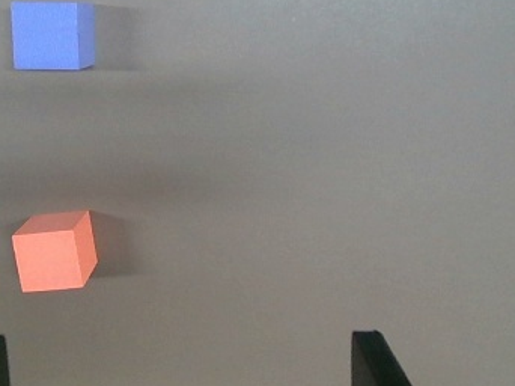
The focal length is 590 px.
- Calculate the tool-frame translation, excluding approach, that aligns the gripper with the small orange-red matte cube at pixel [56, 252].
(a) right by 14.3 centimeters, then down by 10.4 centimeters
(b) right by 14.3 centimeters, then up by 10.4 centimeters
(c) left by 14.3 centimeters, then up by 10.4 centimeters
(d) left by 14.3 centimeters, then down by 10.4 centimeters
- d
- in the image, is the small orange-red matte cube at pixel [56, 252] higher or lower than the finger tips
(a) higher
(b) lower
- a
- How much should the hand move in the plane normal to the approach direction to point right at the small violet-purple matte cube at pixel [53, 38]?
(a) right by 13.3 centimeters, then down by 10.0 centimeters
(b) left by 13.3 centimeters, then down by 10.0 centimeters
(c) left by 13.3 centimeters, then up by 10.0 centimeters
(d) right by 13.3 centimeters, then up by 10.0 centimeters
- c
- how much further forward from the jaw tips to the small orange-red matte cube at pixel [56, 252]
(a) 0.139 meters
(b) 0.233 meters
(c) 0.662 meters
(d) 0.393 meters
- d
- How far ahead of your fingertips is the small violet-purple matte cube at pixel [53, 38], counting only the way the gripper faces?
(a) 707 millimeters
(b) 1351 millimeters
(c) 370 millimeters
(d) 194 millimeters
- c
